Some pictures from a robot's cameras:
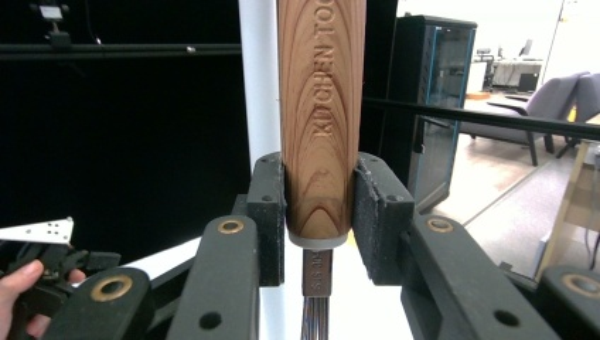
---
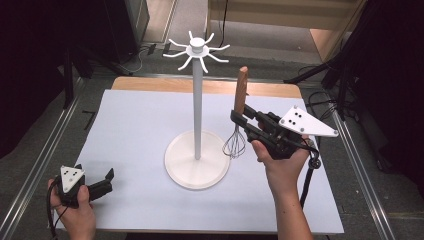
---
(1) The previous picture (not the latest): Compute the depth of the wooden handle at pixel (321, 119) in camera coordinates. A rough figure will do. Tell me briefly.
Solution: Depth: 9 centimetres.
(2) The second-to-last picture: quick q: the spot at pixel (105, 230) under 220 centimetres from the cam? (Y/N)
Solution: Y
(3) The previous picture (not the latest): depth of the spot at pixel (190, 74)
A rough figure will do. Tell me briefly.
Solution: Looks like 114 centimetres.
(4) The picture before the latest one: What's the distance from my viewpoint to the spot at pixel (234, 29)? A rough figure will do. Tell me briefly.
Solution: Close to 121 centimetres.
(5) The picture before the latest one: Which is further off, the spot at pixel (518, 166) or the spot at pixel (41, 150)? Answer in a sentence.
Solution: The spot at pixel (518, 166) is farther.
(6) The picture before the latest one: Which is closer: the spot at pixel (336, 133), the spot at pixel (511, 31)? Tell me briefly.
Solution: Closer: the spot at pixel (336, 133)
